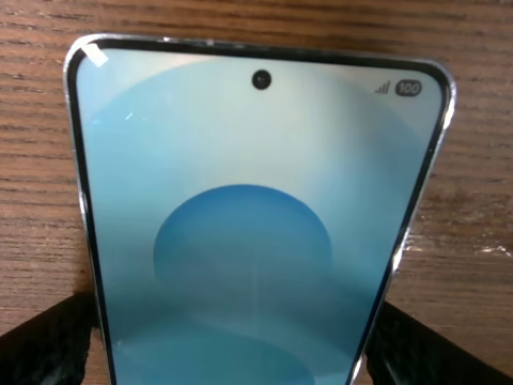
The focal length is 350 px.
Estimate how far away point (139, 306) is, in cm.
8.4
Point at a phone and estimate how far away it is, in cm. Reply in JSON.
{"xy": [257, 149], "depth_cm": 6.6}
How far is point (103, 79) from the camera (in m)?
0.06
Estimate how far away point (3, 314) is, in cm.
9.8
